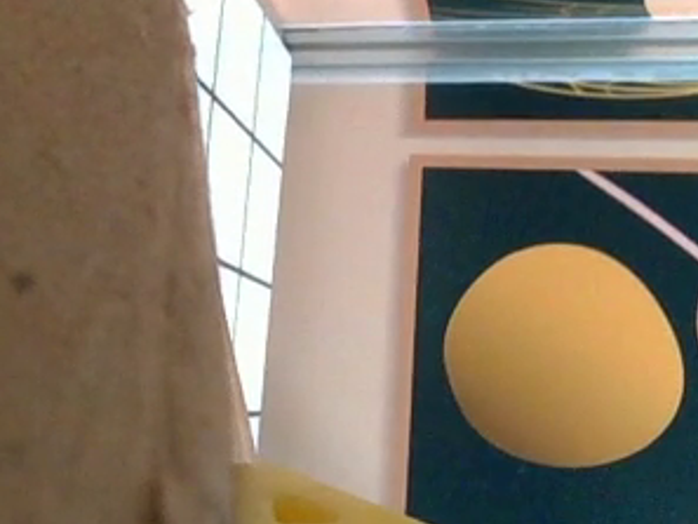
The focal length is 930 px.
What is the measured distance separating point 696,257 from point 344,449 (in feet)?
1.05

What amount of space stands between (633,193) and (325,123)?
0.26m

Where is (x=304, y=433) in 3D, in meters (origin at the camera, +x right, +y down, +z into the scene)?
(-0.040, 0.143, 0.802)

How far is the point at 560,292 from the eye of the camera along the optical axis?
80.0 cm

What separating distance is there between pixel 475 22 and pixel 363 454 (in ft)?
1.23

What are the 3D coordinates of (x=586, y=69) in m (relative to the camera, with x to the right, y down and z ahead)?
(0.198, -0.164, 0.813)

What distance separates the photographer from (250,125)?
667 mm

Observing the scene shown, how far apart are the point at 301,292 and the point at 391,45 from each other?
0.759ft

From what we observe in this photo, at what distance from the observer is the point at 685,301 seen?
31.01 inches

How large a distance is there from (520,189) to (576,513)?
0.852 feet

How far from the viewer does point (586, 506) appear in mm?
774

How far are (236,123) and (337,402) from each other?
0.28m

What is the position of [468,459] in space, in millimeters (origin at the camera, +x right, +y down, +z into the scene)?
(93, 156, 789)

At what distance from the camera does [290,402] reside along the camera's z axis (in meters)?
0.81

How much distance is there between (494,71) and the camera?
81.9 centimetres

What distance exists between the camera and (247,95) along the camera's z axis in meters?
0.66

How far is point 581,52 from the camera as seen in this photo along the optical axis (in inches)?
31.88

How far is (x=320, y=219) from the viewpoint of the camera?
2.727ft
